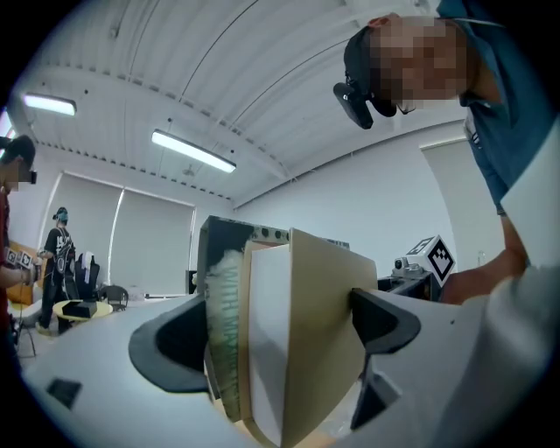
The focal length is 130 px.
Prompt: Compute the depth of the spot at pixel (244, 177) in camera coordinates.
Response: From the viewpoint of this photo, the spot at pixel (244, 177) is 250 centimetres away.

Prompt: Find the distance between the spot at pixel (360, 129) and the spot at pixel (244, 177).
Response: Measured point to point, the spot at pixel (360, 129) and the spot at pixel (244, 177) are 215 centimetres apart.

Prompt: Say the depth of the spot at pixel (360, 129).
Response: The camera is separated from the spot at pixel (360, 129) by 141 centimetres.

